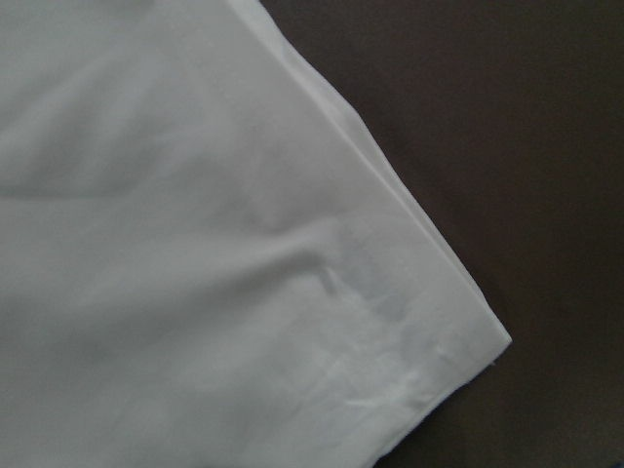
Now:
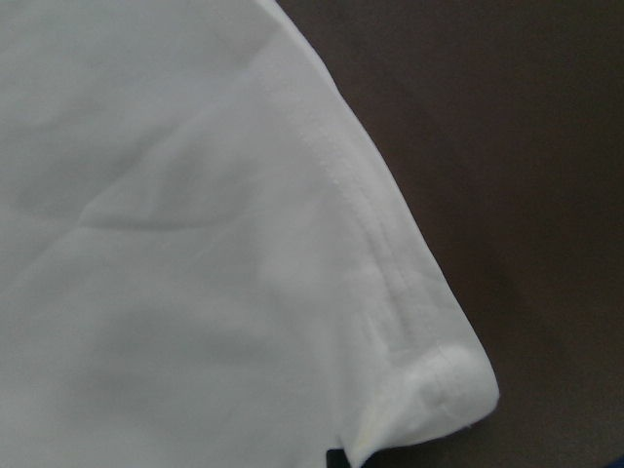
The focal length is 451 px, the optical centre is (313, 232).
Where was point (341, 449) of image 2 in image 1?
out of view
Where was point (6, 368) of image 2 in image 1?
out of view
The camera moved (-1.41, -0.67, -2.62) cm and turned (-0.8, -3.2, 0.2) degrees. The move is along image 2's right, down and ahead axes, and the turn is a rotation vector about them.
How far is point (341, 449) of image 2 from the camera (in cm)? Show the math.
In image 1: out of view, so can't triangulate
Estimated depth ~ 17.2 cm
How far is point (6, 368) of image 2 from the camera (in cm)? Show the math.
In image 1: out of view, so can't triangulate
Estimated depth ~ 18.3 cm
